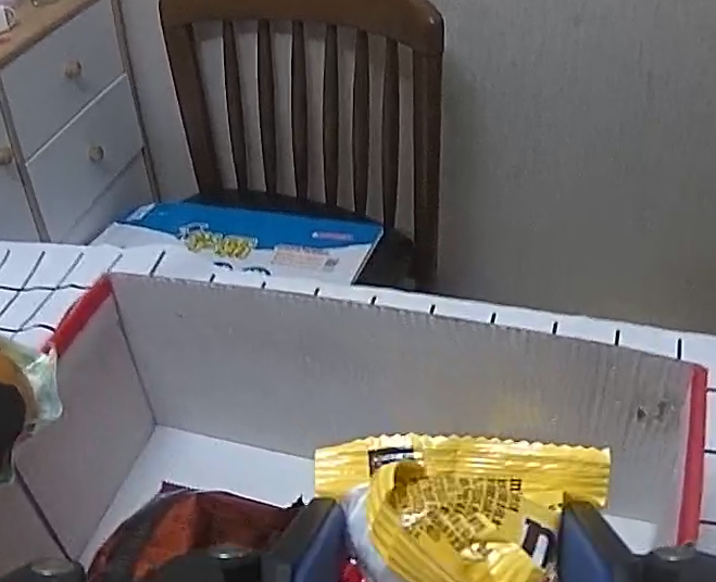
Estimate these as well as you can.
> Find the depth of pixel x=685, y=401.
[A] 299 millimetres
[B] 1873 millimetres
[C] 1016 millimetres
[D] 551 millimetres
[A] 299 millimetres
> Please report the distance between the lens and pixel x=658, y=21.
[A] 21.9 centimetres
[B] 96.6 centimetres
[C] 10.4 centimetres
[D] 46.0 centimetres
[B] 96.6 centimetres
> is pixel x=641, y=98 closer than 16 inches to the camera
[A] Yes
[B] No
[B] No
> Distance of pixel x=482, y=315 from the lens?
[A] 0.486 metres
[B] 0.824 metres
[A] 0.486 metres
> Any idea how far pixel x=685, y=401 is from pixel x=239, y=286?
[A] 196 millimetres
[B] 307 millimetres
[A] 196 millimetres
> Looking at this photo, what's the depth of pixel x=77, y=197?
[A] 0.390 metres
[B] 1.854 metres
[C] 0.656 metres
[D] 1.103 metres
[D] 1.103 metres
